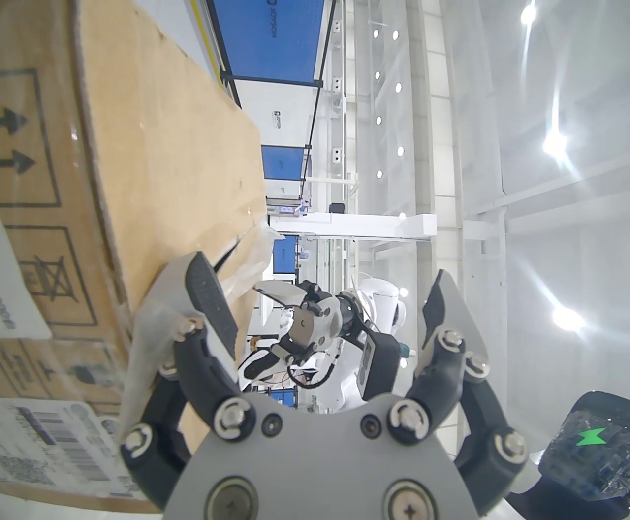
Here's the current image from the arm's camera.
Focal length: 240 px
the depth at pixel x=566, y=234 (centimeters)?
The distance between the lens and pixel x=566, y=234 is 347.3 cm.
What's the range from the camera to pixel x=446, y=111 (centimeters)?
The range from the camera to pixel x=446, y=111 is 524.5 cm.
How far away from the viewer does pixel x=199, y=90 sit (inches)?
In camera coordinates, pixel x=199, y=90 has a depth of 4.7 in.
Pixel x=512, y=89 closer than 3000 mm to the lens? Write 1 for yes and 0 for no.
0
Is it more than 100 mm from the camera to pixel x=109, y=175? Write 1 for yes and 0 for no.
0
